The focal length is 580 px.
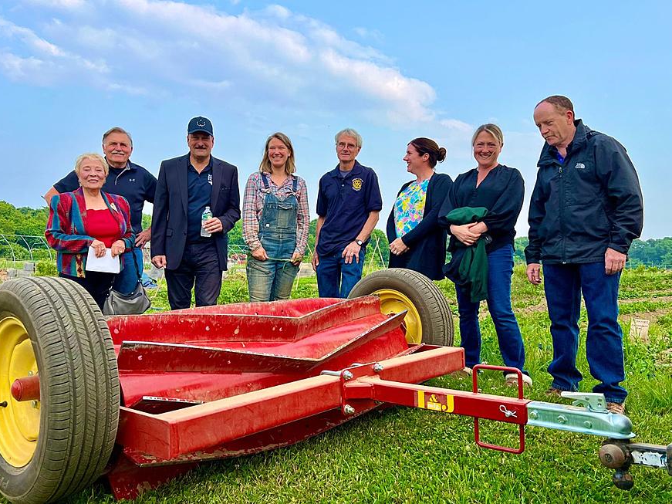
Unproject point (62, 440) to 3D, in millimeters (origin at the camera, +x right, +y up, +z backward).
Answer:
(-1045, -718, -2221)

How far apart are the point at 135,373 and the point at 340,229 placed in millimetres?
3258

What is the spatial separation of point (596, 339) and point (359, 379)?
6.02 feet

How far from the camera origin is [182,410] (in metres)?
2.31

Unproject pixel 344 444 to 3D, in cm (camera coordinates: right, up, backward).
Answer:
(4, -103, -311)

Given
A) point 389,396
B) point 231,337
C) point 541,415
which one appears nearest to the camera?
point 541,415

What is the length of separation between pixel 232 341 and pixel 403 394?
104cm

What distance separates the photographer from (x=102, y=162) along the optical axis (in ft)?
15.4

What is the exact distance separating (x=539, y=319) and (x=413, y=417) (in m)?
6.11

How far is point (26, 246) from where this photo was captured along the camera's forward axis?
40032mm

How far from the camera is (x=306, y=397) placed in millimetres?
2636

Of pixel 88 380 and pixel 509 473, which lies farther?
pixel 509 473

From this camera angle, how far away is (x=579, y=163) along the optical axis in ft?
12.9

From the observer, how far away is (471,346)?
192 inches

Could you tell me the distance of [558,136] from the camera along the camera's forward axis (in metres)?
4.01

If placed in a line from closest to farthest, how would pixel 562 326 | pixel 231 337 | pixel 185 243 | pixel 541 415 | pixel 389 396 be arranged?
pixel 541 415, pixel 389 396, pixel 231 337, pixel 562 326, pixel 185 243

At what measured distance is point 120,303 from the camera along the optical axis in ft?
15.7

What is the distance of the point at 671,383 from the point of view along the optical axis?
14.1 ft

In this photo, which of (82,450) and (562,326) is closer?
(82,450)

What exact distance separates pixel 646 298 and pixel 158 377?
15.9 meters

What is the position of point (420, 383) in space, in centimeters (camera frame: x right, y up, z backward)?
(52, -82, -365)

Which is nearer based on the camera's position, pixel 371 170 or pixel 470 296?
pixel 470 296

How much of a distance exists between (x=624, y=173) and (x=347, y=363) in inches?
84.4
